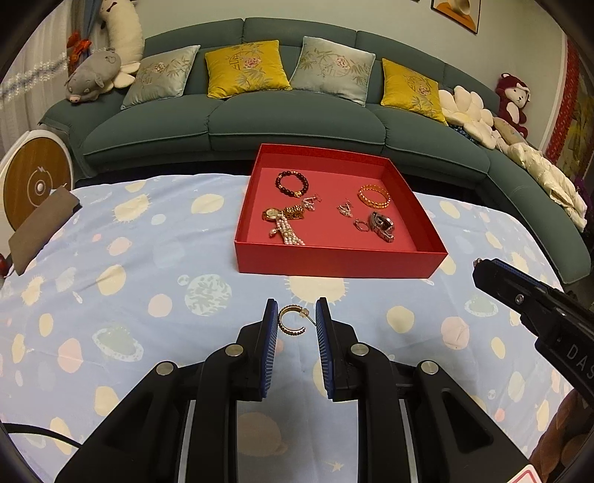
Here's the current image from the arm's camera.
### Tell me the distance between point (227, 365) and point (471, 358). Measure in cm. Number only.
27.1

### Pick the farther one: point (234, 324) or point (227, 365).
point (234, 324)

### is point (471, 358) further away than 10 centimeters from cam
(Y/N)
Y.

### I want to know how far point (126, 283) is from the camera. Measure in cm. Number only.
21.4

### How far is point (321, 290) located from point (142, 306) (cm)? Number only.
19.7

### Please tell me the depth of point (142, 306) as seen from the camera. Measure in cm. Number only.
20.1

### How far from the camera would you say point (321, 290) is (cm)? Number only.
24.1

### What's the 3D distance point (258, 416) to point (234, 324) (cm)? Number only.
9.0

